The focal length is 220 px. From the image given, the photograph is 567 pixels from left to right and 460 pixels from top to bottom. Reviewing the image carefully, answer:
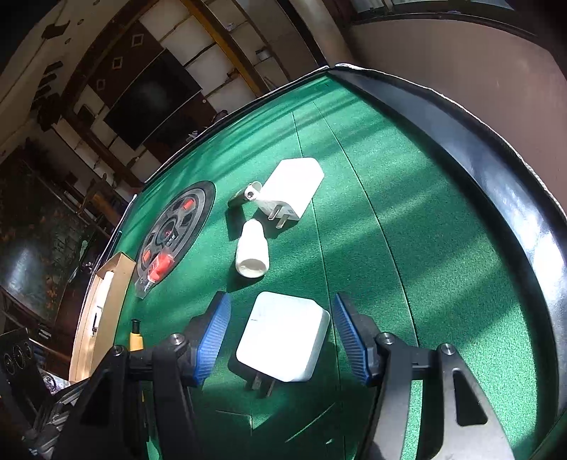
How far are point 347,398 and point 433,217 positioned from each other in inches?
5.25

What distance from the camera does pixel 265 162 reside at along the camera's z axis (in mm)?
303

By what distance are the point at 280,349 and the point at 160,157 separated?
3.103m

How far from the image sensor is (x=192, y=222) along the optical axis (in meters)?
0.311

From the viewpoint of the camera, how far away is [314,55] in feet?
4.658

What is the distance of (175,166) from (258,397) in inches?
27.71

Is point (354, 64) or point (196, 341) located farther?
point (354, 64)

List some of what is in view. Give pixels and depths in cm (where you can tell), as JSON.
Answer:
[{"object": "short tube", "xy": [247, 194], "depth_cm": 20.0}, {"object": "small white bottle", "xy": [252, 252], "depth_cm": 16.6}, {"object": "white square charger", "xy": [284, 339]}]

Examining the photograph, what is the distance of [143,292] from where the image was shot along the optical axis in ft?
0.900

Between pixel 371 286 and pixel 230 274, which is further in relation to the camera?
pixel 230 274

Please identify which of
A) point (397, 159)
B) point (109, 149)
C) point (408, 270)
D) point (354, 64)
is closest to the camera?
point (408, 270)

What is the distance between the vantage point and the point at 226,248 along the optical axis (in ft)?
0.755

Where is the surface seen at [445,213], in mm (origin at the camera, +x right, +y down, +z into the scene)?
(119, -18, 125)

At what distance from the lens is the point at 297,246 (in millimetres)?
182

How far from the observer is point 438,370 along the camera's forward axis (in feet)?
0.168

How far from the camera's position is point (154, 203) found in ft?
1.704

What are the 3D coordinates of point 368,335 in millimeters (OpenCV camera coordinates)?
(35, 39, 76)

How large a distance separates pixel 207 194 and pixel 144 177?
3.137 meters
